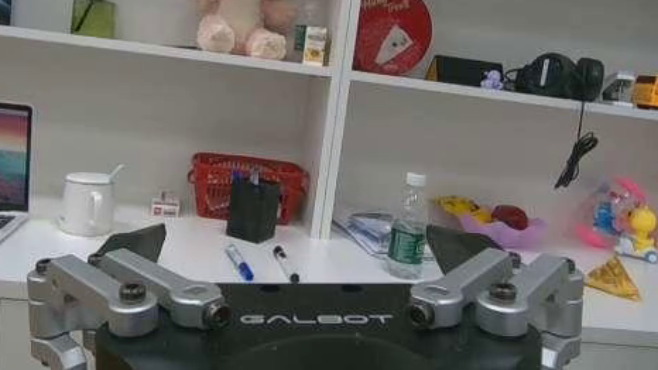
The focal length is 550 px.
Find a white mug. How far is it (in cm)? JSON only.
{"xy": [86, 216], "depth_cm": 91.2}
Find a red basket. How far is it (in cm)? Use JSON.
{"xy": [212, 168], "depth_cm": 110.9}
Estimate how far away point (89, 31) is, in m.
1.19
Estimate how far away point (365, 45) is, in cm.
121.5
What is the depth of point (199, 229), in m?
1.05
